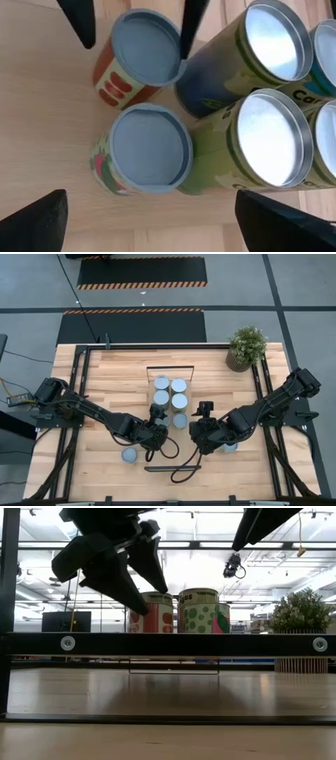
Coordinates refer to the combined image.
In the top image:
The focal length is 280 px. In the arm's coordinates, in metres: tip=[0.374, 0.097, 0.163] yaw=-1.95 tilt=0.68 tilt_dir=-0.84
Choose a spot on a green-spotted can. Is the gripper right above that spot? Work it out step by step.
Green-spotted can: pixel (147, 151)
Spot straight below the gripper: (89, 209)
Offset right in the image ~ 0.030 m
Offset up in the image ~ 0.039 m
Image right, in the arm's axes = (cos(yaw), sin(yaw)) = (cos(-1.95), sin(-1.95)) = (-0.370, -0.929)
Image up, in the arm's axes = (-sin(yaw), cos(yaw)) = (0.929, -0.370)
Move = offset right * image right + offset up * image up = 0.030 * (-0.370, -0.929) + 0.039 * (0.929, -0.370) = (0.025, -0.042) m
Target = tip + move = (0.374, 0.097) + (0.025, -0.042) = (0.399, 0.055) m
Distance to move = sqrt(0.025**2 + (-0.042)**2) = 0.049 m
Lined up (within 0.02 m)? 0.049 >= 0.02, so no
